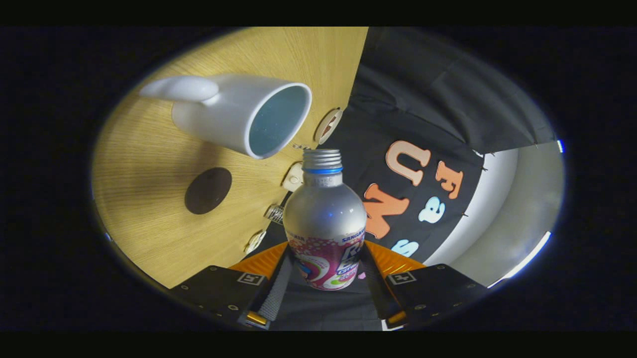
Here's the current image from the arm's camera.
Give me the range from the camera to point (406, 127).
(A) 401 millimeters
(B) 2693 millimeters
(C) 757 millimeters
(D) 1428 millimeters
(C) 757 millimeters
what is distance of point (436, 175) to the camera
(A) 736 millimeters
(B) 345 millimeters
(A) 736 millimeters
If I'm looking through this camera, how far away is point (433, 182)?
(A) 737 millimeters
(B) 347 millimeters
(A) 737 millimeters
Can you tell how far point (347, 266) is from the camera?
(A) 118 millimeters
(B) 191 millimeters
(A) 118 millimeters
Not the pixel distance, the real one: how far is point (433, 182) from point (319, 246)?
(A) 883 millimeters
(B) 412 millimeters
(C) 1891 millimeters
(A) 883 millimeters
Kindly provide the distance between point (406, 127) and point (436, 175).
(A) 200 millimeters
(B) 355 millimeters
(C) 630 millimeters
(B) 355 millimeters
